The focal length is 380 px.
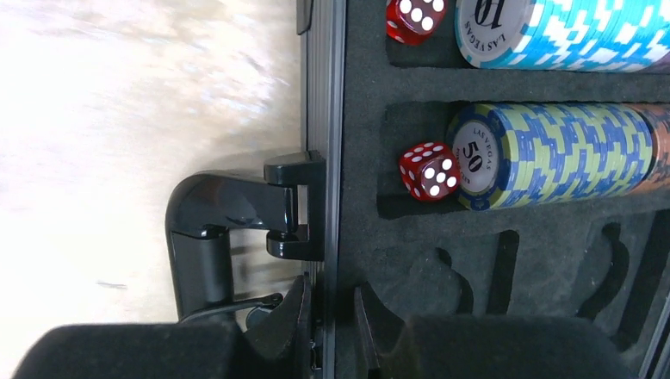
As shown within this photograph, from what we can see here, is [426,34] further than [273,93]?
No

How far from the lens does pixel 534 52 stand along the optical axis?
0.12m

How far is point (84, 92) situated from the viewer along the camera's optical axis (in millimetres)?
137

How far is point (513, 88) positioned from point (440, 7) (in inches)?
1.52

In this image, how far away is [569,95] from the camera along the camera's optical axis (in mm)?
140

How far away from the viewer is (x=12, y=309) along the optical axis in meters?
0.15

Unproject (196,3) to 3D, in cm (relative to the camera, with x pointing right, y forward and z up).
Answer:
(-5.1, 13.8, 6.9)

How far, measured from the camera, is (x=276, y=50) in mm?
152

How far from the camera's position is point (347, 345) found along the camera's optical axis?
0.454 ft

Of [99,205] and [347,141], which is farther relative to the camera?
[99,205]

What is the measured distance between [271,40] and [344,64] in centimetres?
4.9

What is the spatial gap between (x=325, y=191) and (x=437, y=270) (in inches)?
2.68

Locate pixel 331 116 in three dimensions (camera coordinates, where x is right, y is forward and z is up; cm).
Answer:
(-0.1, 11.9, 2.3)

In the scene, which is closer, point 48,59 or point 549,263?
point 48,59

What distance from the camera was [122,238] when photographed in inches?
6.22

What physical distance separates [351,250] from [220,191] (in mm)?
56

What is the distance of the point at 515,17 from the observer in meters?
0.11

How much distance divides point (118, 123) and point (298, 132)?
7.1 centimetres

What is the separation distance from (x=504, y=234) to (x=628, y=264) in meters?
0.11

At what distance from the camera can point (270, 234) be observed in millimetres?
139

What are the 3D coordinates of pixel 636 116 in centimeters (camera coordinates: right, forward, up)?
(11.7, 14.2, 2.8)
